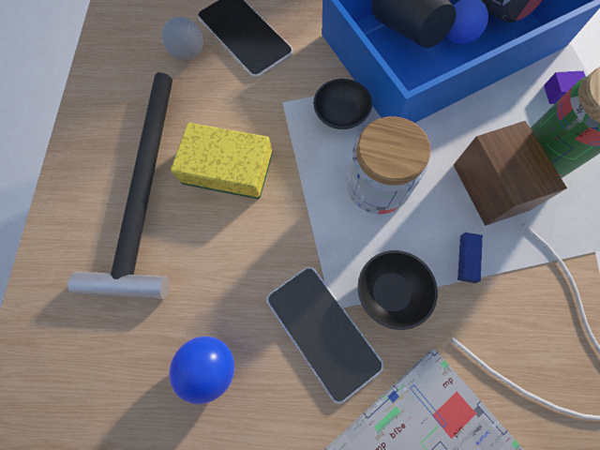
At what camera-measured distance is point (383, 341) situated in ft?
1.346

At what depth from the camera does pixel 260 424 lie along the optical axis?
1.275 feet

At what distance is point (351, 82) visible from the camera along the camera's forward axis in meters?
0.494

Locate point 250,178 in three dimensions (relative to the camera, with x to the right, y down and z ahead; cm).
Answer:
(-6.0, -5.6, 43.4)

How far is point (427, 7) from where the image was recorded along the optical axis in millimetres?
445

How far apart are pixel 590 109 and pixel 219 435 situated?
1.650ft

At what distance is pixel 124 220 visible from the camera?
441 mm

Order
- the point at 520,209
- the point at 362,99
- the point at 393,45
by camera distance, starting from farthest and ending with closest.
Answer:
the point at 393,45, the point at 362,99, the point at 520,209

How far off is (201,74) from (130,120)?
0.403 ft

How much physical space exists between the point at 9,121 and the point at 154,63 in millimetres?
1359

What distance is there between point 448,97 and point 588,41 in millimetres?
1552

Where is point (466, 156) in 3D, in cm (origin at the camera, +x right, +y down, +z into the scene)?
(20.3, -8.4, 43.6)

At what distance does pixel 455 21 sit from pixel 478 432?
50.9cm

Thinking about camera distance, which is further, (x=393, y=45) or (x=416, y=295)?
(x=393, y=45)

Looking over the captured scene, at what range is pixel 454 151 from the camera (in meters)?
0.479

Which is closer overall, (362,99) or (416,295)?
(416,295)

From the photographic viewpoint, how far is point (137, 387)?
404mm

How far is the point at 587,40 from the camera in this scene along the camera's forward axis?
4.909ft

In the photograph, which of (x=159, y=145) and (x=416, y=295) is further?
(x=159, y=145)

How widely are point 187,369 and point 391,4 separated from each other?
51.1cm

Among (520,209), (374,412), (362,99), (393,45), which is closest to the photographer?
(374,412)

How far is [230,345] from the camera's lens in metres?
0.415

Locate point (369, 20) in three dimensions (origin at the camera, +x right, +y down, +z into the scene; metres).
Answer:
(0.107, -0.314, 0.549)
